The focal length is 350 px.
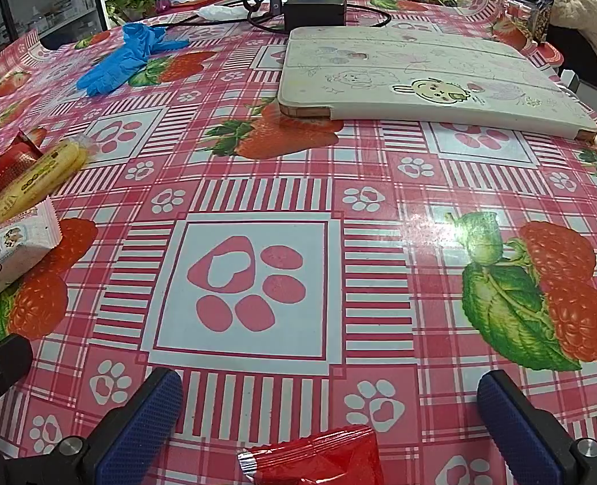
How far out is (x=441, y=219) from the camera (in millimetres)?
151

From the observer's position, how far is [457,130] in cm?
20.1

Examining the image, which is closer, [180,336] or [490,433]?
[490,433]

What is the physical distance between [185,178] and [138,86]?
0.17 metres

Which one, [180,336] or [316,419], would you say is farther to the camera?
[180,336]

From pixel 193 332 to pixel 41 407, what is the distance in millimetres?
77

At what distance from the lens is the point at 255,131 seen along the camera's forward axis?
20.6 cm

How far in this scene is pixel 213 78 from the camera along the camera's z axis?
269 millimetres

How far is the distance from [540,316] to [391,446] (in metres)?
0.08

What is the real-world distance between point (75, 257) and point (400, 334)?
0.509 feet

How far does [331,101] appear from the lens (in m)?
0.20

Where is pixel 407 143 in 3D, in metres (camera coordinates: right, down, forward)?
(0.061, -0.058, 0.191)

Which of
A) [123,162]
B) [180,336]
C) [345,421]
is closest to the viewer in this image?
[345,421]

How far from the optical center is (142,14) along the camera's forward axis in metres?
1.55

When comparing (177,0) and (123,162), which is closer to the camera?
(123,162)

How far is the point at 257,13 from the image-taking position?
0.38m

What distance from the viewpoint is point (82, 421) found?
0.334 feet

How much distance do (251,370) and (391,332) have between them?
0.05m

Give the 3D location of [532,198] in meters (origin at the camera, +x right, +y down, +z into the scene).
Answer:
(0.124, -0.026, 0.159)

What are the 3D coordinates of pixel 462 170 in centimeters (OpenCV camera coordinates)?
(8.7, -4.0, 17.4)

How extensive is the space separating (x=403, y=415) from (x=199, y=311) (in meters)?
0.08

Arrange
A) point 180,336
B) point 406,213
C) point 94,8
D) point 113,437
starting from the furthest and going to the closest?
point 94,8, point 406,213, point 180,336, point 113,437

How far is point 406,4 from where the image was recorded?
41.8 cm
